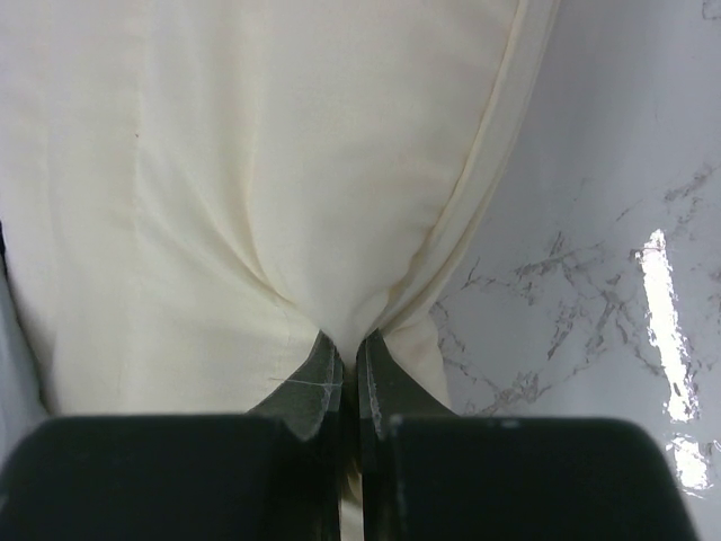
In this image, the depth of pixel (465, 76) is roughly 0.155m.
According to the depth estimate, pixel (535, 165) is 0.181m from the camera.
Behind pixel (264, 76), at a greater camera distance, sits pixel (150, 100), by 0.041m.
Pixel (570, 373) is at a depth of 0.186m.
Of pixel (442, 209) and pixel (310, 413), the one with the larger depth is pixel (442, 209).
